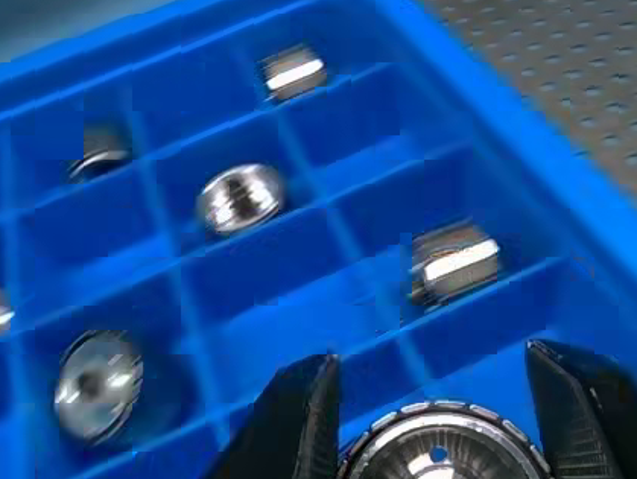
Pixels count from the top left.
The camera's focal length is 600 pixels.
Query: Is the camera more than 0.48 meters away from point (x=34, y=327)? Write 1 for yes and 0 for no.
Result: 0
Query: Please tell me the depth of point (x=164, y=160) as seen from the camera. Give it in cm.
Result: about 24.0 centimeters
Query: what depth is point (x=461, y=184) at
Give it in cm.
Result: about 21.7 centimeters
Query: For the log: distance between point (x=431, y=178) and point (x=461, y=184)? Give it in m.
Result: about 0.014 meters
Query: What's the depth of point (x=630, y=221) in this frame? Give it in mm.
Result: about 144 millimeters
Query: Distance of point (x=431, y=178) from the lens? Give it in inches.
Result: about 8.3 inches
